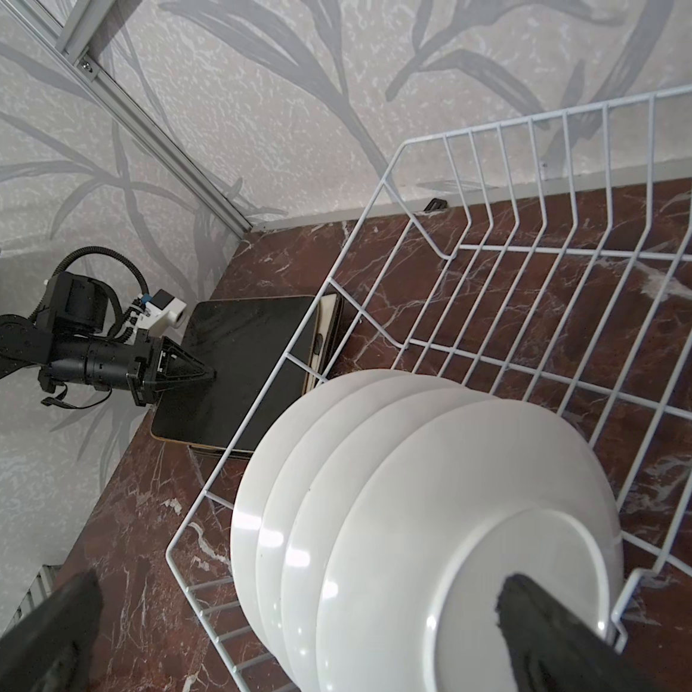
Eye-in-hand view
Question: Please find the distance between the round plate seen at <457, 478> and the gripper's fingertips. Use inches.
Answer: 4.3

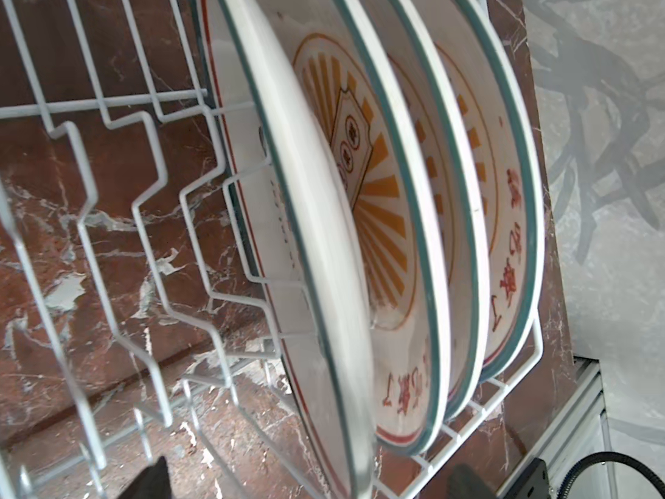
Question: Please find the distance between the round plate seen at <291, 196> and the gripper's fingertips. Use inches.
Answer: 2.5

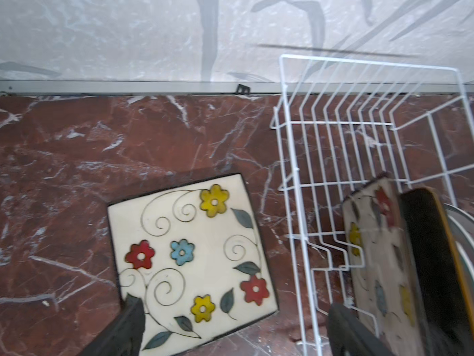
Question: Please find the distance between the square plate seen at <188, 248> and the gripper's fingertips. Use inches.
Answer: 10.3

